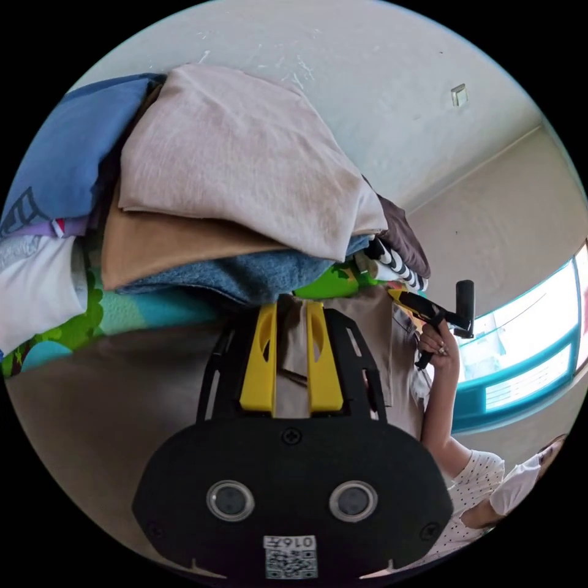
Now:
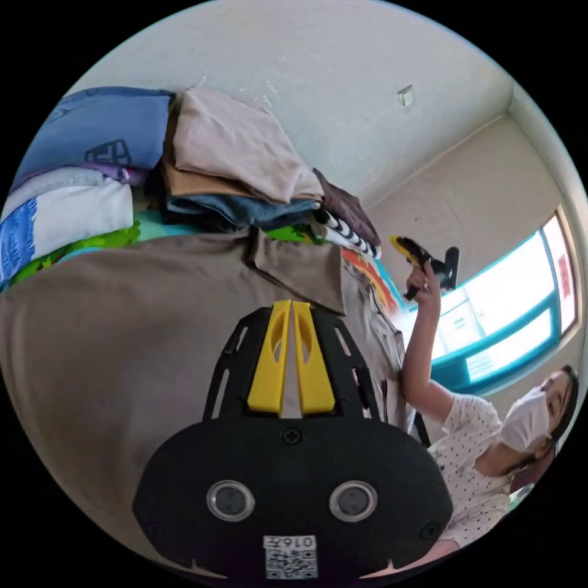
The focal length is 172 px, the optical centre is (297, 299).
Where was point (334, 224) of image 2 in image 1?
[388, 260]
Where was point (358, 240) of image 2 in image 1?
[409, 274]
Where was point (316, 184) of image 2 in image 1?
[379, 213]
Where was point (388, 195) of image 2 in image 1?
[428, 203]
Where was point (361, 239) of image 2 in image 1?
[411, 272]
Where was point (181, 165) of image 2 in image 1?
[125, 203]
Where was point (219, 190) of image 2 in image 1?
[210, 254]
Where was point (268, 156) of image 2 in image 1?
[308, 163]
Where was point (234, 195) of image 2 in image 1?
[241, 256]
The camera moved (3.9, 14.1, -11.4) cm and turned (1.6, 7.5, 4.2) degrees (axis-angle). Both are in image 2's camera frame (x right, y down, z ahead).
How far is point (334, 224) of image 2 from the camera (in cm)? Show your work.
Match in image 1: (388, 260)
Lens distortion: too large to triangulate
Depth ≈ 50.7 cm
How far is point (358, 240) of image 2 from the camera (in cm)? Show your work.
Match in image 1: (409, 274)
Lens distortion: too large to triangulate
Depth ≈ 62.0 cm
